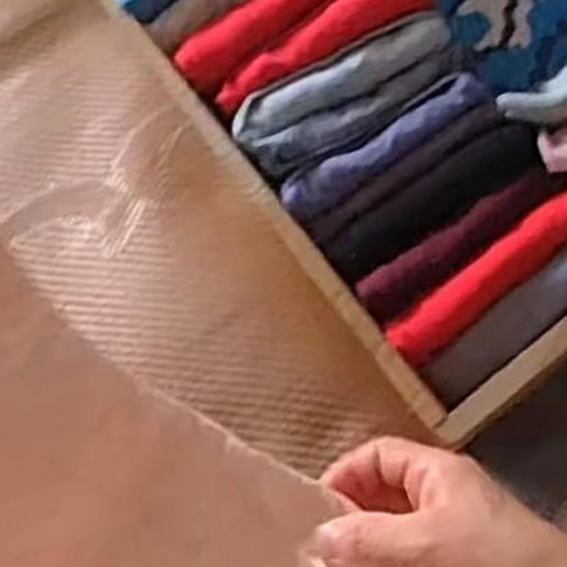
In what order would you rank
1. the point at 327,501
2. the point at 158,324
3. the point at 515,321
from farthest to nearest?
the point at 158,324 → the point at 515,321 → the point at 327,501

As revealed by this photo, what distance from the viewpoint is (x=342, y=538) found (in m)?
0.453

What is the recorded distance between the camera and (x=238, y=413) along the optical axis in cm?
61.8

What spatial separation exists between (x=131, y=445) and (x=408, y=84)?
262 mm

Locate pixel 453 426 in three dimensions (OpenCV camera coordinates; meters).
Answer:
(0.092, 0.077, 0.562)

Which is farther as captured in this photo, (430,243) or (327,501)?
(430,243)

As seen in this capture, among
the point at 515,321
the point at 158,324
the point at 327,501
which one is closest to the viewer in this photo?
the point at 327,501

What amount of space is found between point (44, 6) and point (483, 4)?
321 millimetres

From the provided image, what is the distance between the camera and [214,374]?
626 mm

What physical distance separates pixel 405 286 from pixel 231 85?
0.162 meters

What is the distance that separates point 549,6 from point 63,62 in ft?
1.118

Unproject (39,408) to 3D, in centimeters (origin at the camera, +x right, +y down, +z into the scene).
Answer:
(-10.9, 5.5, 48.3)

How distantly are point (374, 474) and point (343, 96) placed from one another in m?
0.231

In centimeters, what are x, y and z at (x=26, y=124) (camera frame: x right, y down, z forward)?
(-17.6, -11.0, 71.7)

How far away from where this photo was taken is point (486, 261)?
0.563 m

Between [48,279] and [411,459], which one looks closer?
[411,459]

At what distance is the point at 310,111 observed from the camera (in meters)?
0.606

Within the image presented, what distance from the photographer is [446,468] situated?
0.463m

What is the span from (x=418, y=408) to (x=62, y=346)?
0.195m

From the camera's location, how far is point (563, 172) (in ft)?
1.858

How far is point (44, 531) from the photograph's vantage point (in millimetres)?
480

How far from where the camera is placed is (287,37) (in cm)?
61.2

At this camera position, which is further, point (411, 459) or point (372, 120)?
point (372, 120)
